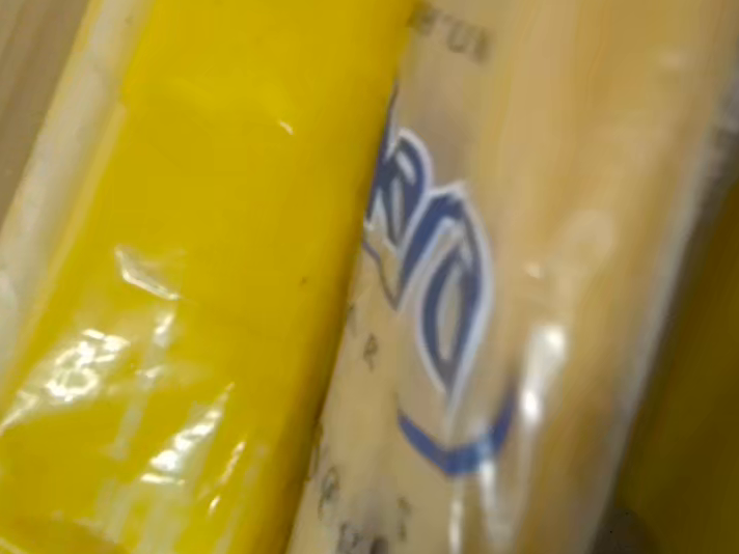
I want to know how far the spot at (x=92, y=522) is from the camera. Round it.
approx. 0.12 meters
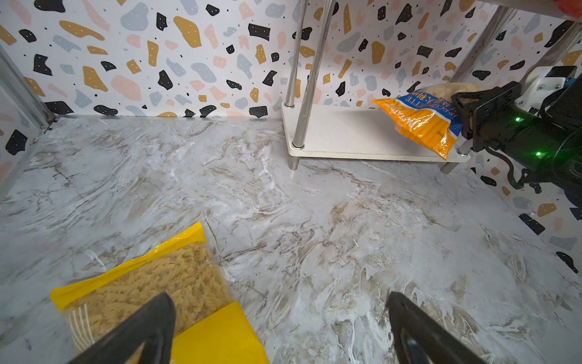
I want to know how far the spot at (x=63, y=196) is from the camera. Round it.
approx. 0.37 meters
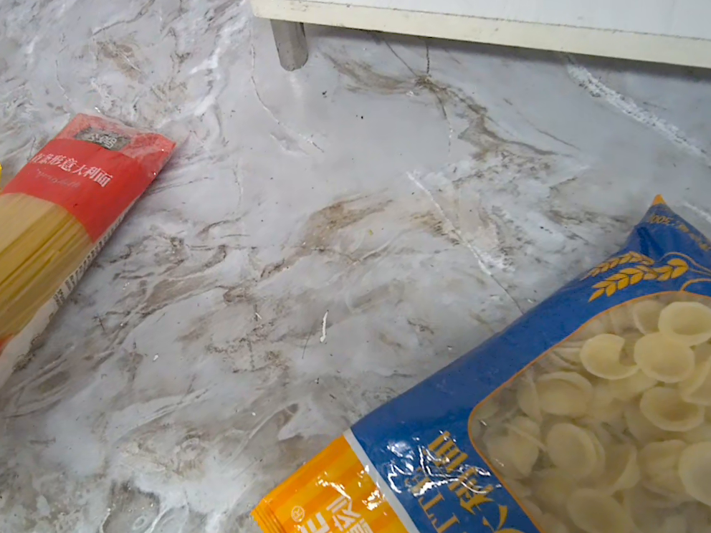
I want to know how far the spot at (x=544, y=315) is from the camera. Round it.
approx. 0.26 meters
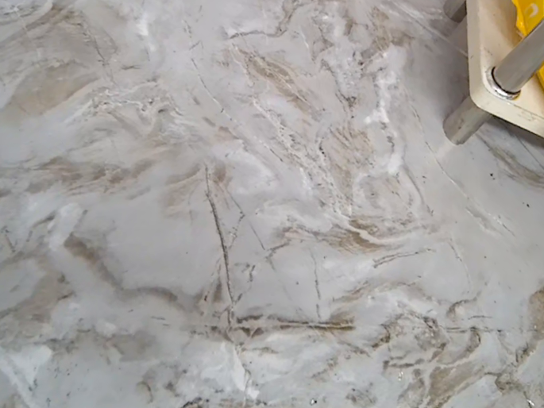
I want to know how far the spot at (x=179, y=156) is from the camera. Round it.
approx. 0.36 meters
